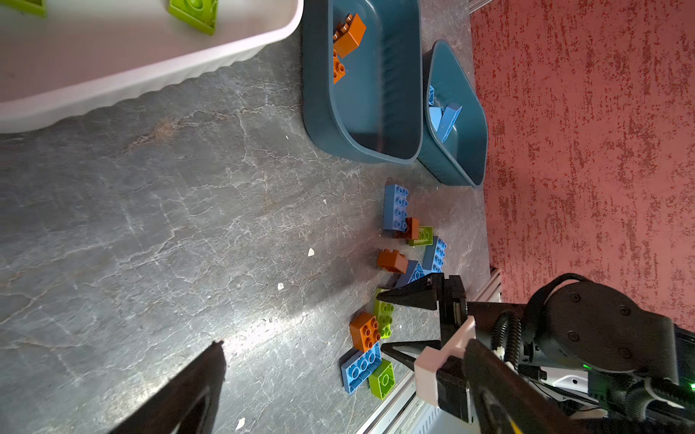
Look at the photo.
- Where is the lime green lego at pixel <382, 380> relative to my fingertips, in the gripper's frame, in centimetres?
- In the gripper's own frame, the offset from the fingertips to the lime green lego at pixel <382, 380> is 5.3 centimetres to the right, 24.6 centimetres down and 14.0 centimetres forward.
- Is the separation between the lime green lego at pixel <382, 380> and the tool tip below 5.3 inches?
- No.
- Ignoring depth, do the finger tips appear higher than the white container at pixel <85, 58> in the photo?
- No.
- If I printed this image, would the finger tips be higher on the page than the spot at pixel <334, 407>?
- Yes.
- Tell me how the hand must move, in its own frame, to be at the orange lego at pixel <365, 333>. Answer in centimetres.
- Measured from the fingertips in the tool frame, the orange lego at pixel <365, 333> lies 2.8 centimetres to the right, 17.3 centimetres down and 15.1 centimetres forward.
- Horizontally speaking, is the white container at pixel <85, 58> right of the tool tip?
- No.
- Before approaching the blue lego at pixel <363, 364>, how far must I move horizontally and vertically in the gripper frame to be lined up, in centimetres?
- To center the blue lego at pixel <363, 364> on the tool axis, the gripper moves 2.7 centimetres to the right and 22.3 centimetres down.
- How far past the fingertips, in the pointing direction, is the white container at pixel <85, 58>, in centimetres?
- Something like 12.6 centimetres.
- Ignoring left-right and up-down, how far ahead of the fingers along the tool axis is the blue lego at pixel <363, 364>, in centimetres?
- Still 14.7 centimetres.
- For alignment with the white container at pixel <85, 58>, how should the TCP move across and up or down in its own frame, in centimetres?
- To center the white container at pixel <85, 58> on the tool axis, the gripper moves 16.7 centimetres to the left and 10.3 centimetres up.
